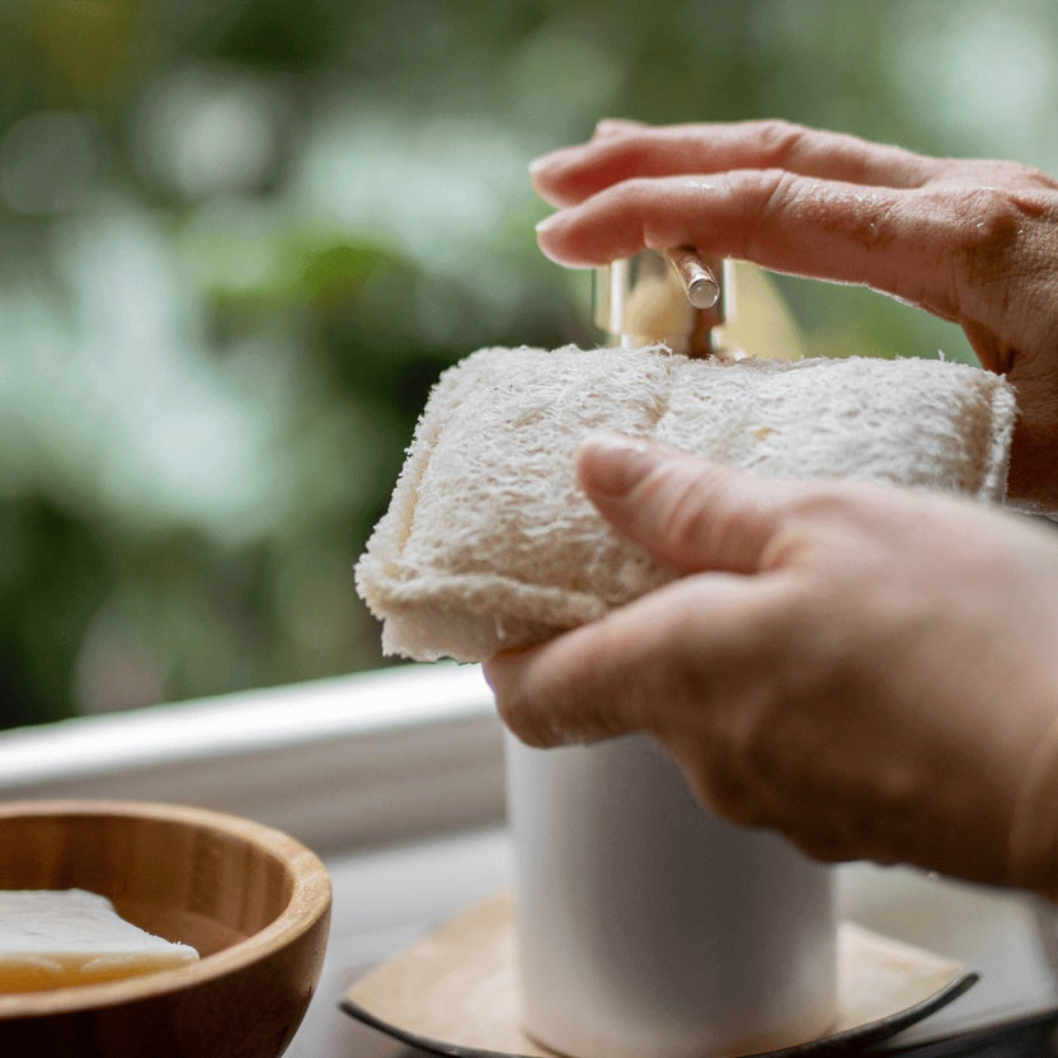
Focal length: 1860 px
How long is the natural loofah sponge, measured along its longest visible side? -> 4.7 inches
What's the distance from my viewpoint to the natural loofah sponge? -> 13.0 inches
